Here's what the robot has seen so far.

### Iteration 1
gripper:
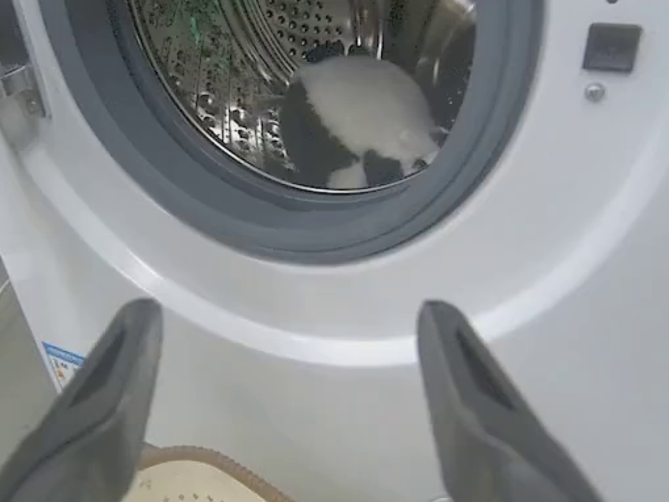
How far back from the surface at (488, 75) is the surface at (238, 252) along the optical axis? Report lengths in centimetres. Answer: roughly 15.4 centimeters
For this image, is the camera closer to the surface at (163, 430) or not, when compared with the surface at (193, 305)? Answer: no

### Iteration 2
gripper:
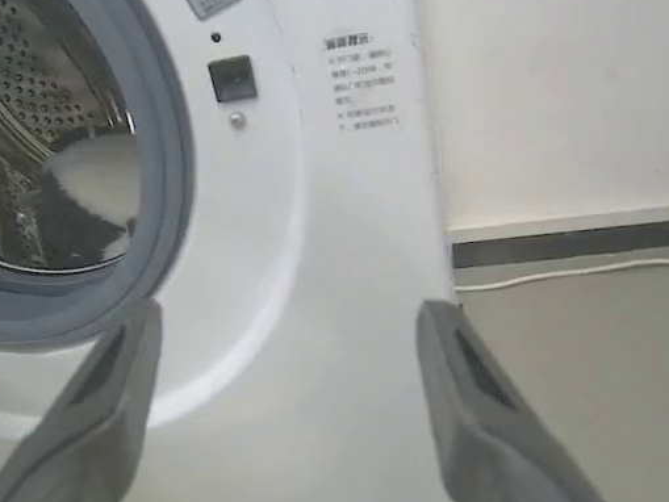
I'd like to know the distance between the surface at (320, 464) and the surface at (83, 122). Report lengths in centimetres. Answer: roughly 48.9 centimeters
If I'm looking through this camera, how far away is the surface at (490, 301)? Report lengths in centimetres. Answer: roughly 92.2 centimeters
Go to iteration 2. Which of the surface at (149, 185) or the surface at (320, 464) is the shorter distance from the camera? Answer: the surface at (149, 185)
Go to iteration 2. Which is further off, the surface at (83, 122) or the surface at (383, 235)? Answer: the surface at (83, 122)
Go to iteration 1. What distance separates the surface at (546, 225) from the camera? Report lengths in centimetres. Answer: roughly 37.7 centimeters
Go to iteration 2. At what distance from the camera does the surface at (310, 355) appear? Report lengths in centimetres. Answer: roughly 40.3 centimeters
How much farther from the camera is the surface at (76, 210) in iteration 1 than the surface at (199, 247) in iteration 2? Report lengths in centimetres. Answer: 14.9 centimeters
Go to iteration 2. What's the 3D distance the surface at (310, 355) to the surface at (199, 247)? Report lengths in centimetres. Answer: roughly 9.7 centimeters
